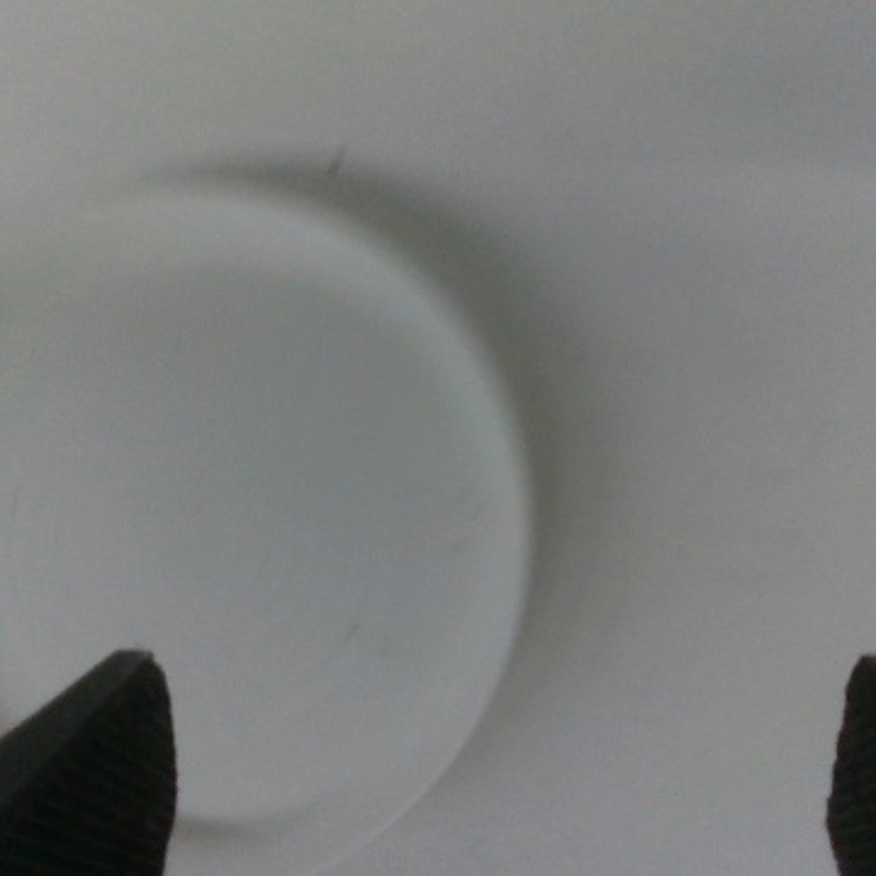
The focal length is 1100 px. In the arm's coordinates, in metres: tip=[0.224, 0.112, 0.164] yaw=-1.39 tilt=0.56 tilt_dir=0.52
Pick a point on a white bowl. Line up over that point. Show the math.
White bowl: at (176, 526)
Where the gripper would land: (606, 673)
Offset right in the picture ≈ -0.114 m
Offset up in the picture ≈ 0.038 m
Picture right, in the arm's axes = (cos(yaw), sin(yaw)) = (cos(-1.39), sin(-1.39)) = (0.180, -0.984)
Picture up, in the arm's axes = (-sin(yaw), cos(yaw)) = (0.984, 0.180)
Move = offset right × picture right + offset up × picture up = -0.114 × (0.180, -0.984) + 0.038 × (0.984, 0.180) = (0.017, 0.119) m
Target = tip + move = (0.224, 0.112) + (0.017, 0.119) = (0.241, 0.231) m
Length of the move = √(0.017² + 0.119²) = 0.120 m
Lined up before moving (within 0.02 m)? 0.120 ≥ 0.02, so no
